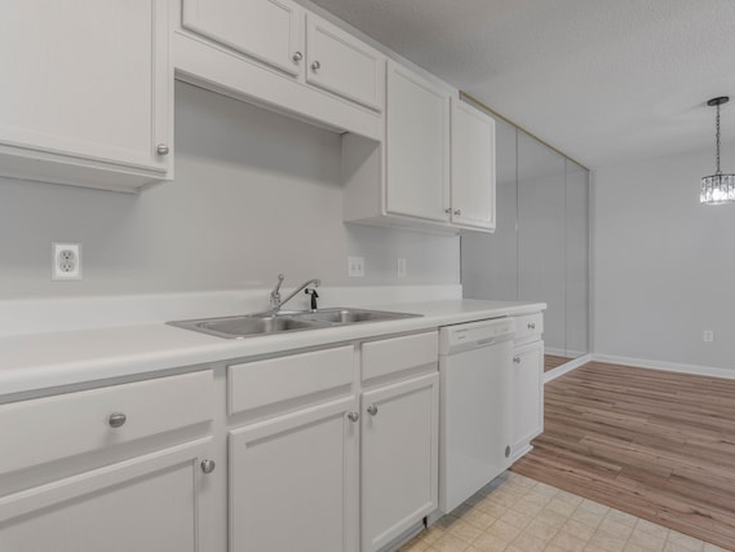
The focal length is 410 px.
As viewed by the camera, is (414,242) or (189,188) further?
(414,242)

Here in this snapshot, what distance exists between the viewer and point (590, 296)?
4.93 m

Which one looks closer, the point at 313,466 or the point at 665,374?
the point at 313,466

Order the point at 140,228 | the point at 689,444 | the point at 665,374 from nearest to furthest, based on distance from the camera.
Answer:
the point at 140,228, the point at 689,444, the point at 665,374

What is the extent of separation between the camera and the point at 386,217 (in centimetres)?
200

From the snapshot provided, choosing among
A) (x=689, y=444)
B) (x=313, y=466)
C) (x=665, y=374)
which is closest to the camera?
(x=313, y=466)

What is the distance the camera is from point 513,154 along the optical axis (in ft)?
11.8

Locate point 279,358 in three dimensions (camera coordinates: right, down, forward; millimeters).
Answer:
(-245, 232, 1164)

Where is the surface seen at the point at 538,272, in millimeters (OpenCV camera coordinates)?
(1656, -38, 3934)

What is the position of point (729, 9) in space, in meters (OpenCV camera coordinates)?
(1.77, -1.30, 1.95)

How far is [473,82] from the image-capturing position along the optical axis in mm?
2725

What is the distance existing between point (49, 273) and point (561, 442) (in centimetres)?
274

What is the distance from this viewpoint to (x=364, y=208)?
201 centimetres

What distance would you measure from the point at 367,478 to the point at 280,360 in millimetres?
572

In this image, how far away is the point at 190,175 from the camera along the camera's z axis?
1.59 meters

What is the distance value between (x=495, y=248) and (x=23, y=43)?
9.80ft

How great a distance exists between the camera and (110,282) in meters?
1.39

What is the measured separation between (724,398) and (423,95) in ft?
12.0

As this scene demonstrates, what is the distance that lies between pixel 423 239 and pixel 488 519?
1.55 m

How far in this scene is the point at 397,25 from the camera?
6.90 feet

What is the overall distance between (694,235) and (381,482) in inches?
179

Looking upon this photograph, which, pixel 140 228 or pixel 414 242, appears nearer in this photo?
pixel 140 228

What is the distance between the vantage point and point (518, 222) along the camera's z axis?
3.66 metres
